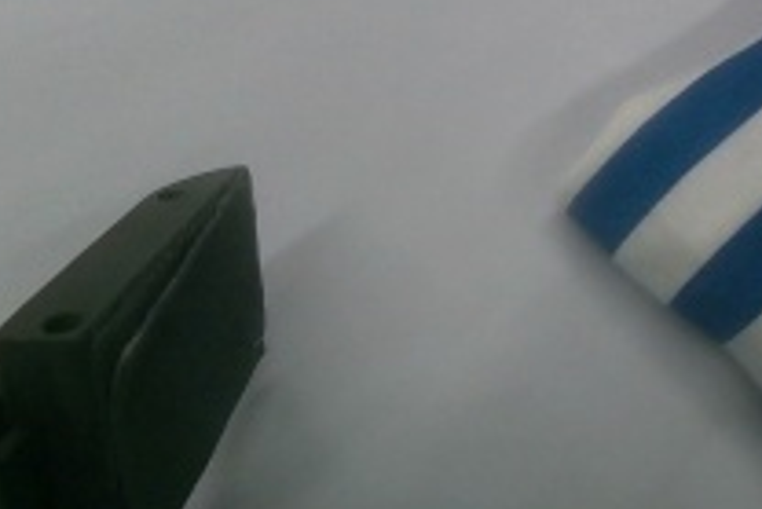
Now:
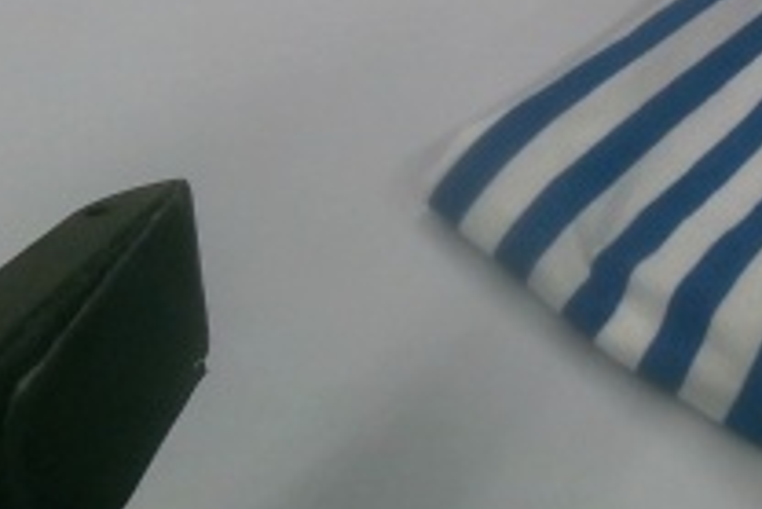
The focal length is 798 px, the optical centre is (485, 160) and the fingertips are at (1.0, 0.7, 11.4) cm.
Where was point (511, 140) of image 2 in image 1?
[703, 126]
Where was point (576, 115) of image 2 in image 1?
out of view
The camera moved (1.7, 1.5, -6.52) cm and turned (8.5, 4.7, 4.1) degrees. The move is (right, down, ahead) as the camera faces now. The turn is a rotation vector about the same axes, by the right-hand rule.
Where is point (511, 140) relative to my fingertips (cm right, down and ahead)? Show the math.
Same point in image 1: (703, 126)
Lens distortion: small
Without the rotation = (703, 126) rotated by (-8.5, -4.7, -4.1) degrees = (636, 231)
Parallax in x = 636 − 511 = 125 px
Pixels from centre = 636 − 485 = 151 px
Depth = (focal length × move right − pixels from centre × move ahead) ÷ parallax = (798 × 1.7 − 151 × (-6.52)) ÷ 125 = (1356.6 − (-984.52)) ÷ 125 = 2341.12 ÷ 125 = 18.7 cm
Right of the camera = (x − centre x) × depth ÷ focal length = (511 − 485) × 18.7 ÷ 798 = 0.6 cm
Down from the camera = (y − centre y) × depth ÷ focal length = (140 − 160) × 18.7 ÷ 798 = -0.5 cm
Offset = (right, down, depth) − fingertips = (0.6, -0.5, 18.7) − (1.0, 0.7, 11.4) = (-0.4, -1.2, 7.3) cm
Would closing now pinch that exact spot? no
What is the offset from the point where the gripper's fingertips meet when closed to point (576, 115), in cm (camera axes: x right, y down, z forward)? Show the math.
Same point in image 1: out of view, so can't triangulate
Depth by eye ≈ 19.1 cm
Right of the camera = (x − centre x) × depth ÷ focal length = (576 − 485) × 19.1 ÷ 798 = 2.2 cm
Down from the camera = (y − centre y) × depth ÷ focal length = (115 − 160) × 19.1 ÷ 798 = -1.1 cm
Offset = (right, down, depth) − fingertips = (2.2, -1.1, 19.1) − (1.0, 0.7, 11.4) = (1.2, -1.8, 7.7) cm
Would closing now pinch that exact spot? no
